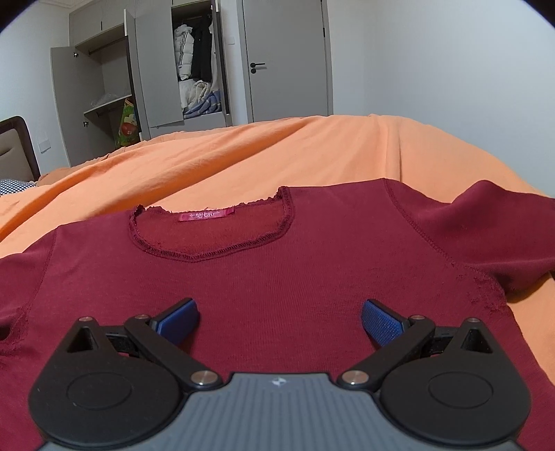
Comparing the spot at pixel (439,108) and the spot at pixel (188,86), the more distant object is the spot at pixel (188,86).
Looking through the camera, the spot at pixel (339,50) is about 2.09 metres away.
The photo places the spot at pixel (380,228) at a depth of 0.20 metres.
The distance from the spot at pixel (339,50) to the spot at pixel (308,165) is 2.58 metres.
